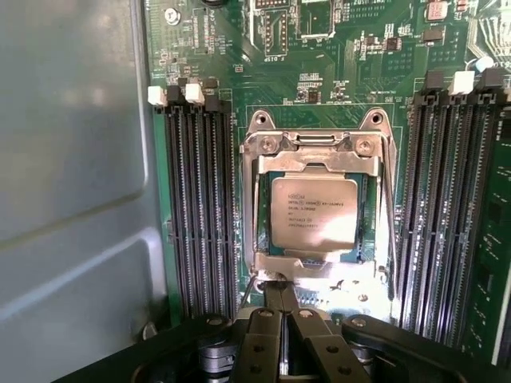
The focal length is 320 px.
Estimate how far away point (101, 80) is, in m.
0.143
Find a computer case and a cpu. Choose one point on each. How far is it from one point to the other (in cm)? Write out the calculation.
Computer case: pixel (72, 159), depth ≈ 12.9 cm
Cpu: pixel (312, 215), depth ≈ 15.9 cm
Offset in the image plane ≈ 10.8 cm
Depth offset = 15.9 - 12.9 = 3.0 cm
Straight-line distance = √(offset in the image plane² + depth offset²) = √(10.8² + 3.0²) = 11.2 cm
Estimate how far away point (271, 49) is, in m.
0.154
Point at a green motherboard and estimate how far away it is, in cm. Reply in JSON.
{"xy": [319, 49], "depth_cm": 14.9}
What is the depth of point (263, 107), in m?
0.161
